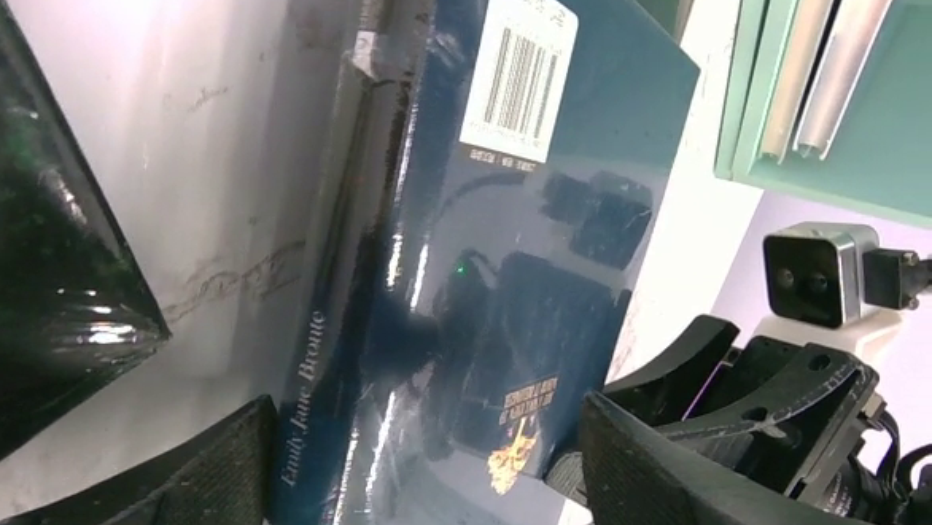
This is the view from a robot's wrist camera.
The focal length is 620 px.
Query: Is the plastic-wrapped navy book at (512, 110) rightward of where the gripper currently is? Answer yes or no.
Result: yes
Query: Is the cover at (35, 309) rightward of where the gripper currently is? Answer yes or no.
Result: no
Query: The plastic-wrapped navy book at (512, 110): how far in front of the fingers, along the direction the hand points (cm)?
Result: Roughly 3.8 centimeters.
